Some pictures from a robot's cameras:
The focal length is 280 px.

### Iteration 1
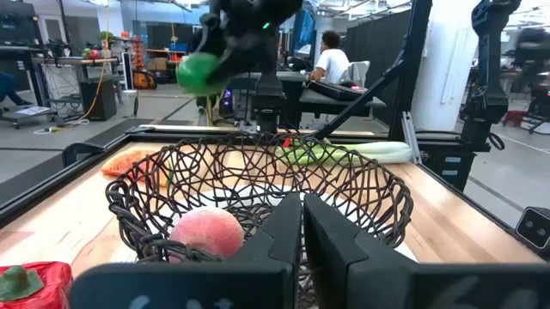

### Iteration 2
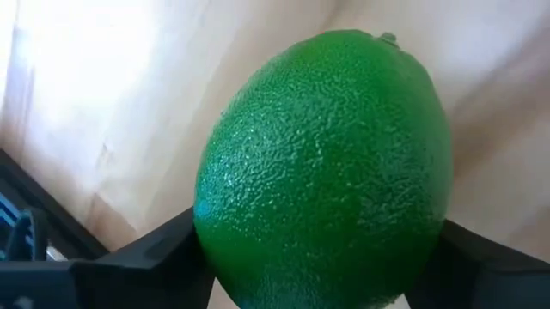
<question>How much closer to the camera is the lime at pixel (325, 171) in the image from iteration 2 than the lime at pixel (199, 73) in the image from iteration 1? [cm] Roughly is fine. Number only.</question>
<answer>35</answer>
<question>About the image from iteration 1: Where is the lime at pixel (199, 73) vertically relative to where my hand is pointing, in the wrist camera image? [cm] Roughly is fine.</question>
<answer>up by 3</answer>
